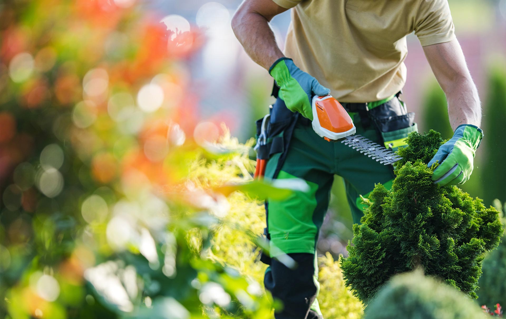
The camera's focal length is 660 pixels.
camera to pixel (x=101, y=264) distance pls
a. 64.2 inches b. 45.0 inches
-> b
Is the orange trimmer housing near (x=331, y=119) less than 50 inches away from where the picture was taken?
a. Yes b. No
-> b
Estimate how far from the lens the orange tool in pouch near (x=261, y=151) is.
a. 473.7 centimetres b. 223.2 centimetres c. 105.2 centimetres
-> b
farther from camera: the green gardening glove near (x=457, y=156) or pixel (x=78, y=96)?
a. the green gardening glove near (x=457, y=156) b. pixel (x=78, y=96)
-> a
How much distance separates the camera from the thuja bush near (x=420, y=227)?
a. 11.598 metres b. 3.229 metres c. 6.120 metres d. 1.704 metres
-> d
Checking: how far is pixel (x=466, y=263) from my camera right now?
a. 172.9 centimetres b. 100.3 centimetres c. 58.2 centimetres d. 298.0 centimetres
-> a
